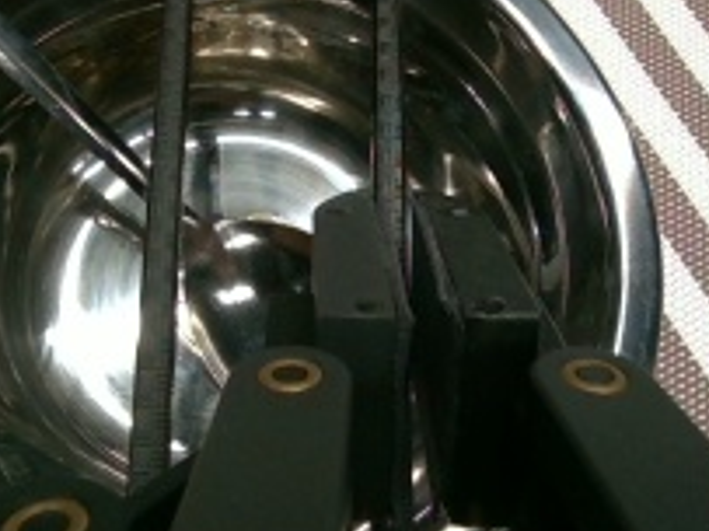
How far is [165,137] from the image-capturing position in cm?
9.5

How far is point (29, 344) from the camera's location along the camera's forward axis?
150 millimetres

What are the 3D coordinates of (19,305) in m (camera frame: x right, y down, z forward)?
(-0.067, 0.008, 0.150)

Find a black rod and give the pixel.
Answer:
[385, 5]

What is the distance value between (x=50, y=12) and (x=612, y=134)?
103 mm

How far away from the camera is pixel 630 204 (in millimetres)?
124

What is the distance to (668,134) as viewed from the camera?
7.43 inches

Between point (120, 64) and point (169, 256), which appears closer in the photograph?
point (169, 256)

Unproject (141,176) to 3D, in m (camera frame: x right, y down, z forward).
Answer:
(-0.040, -0.017, 0.138)

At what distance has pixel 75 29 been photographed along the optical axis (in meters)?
0.141

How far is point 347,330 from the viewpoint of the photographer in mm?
78

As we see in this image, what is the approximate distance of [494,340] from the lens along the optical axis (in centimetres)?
7.7

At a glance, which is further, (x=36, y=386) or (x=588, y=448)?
(x=36, y=386)

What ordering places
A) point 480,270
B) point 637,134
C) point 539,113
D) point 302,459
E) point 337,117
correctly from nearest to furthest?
point 302,459, point 480,270, point 539,113, point 337,117, point 637,134

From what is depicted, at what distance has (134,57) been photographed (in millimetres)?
152

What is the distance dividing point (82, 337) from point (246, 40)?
0.070m

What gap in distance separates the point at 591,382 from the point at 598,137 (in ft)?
0.216

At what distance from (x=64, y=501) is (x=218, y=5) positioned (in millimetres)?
115
